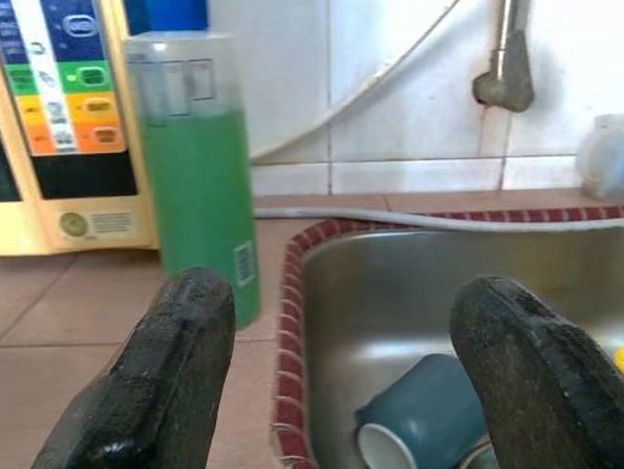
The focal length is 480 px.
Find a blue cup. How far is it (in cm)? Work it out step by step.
Location: (422, 418)
Edges: (391, 386), (455, 466)
Size in pixels = √((455 − 391)² + (466 − 386)²) = 102 px
True size ≈ 7.3 cm
Distance = focal length × true size ÷ size in pixels = 480 × 7.3 ÷ 102 = 34.4 cm
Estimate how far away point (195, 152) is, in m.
0.25
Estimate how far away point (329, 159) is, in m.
0.51
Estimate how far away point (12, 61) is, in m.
0.29
